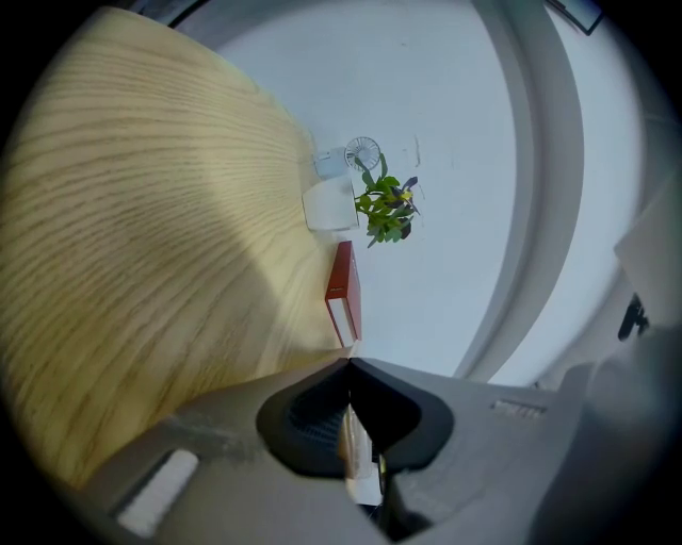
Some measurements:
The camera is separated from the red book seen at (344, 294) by 0.243 meters.
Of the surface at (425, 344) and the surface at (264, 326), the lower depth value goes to the surface at (264, 326).
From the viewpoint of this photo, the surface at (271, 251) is 0.122 meters away.
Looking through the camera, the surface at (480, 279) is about 0.483 meters away.
